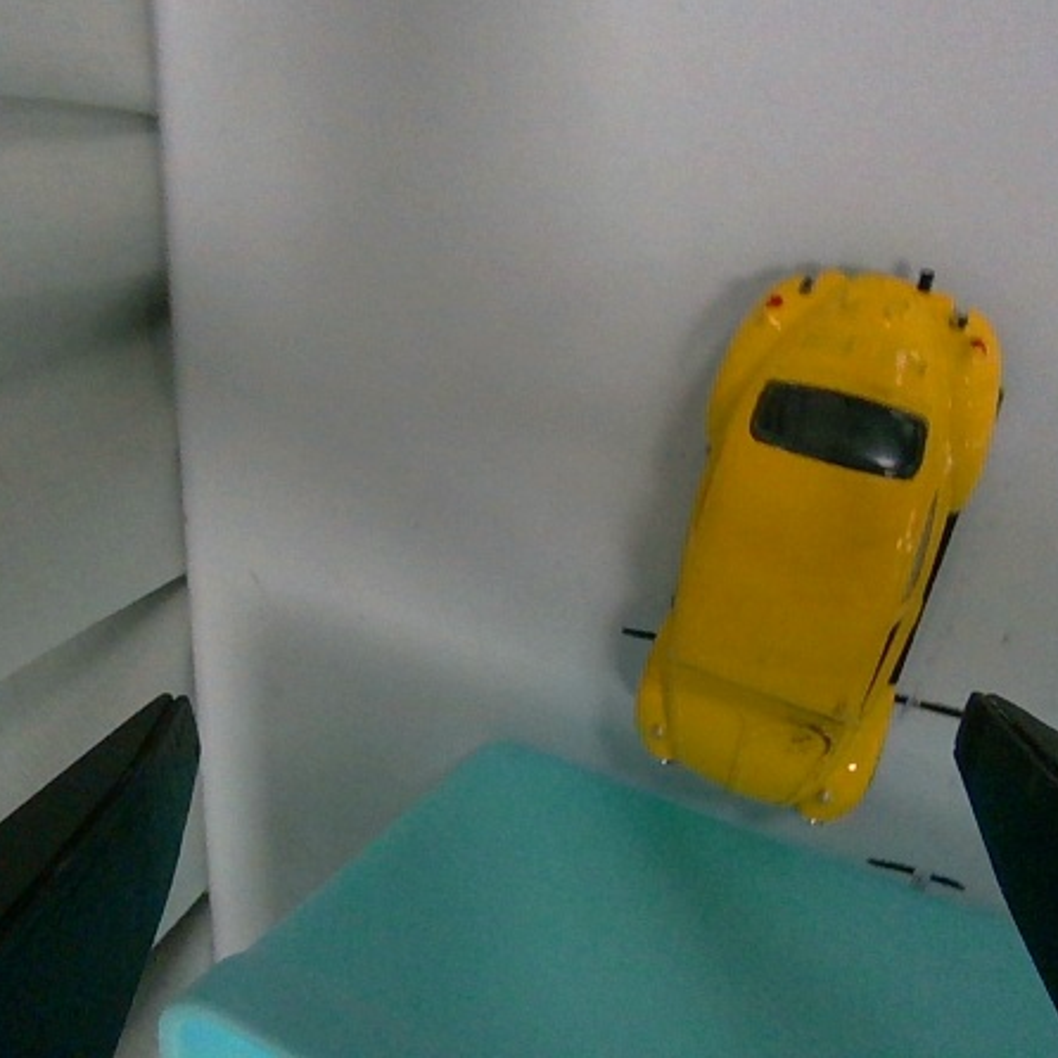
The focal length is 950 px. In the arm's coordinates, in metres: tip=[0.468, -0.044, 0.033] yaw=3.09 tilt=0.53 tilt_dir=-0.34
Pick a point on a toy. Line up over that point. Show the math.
Toy: at (821, 532)
Where the gripper would land: (735, 498)
Gap right in the picture ≈ 0.015 m
Gap up in the picture ≈ -0.002 m
Picture right, in the arm's axes = (cos(yaw), sin(yaw)) = (cos(3.09), sin(3.09)) = (-0.999, 0.052)
Picture up, in the arm's axes = (-sin(yaw), cos(yaw)) = (-0.052, -0.999)
Move = gap right × picture right + gap up × picture up = 0.015 × (-0.999, 0.052) + (-0.002) × (-0.052, -0.999) = (-0.015, 0.003) m
New position = tip + move = (0.468, -0.044) + (-0.015, 0.003) = (0.453, -0.041) m
Distance to move = √((-0.015)² + 0.003²) = 0.015 m
Lined up before moving (within 0.02 m)? 0.015 < 0.02, so yes
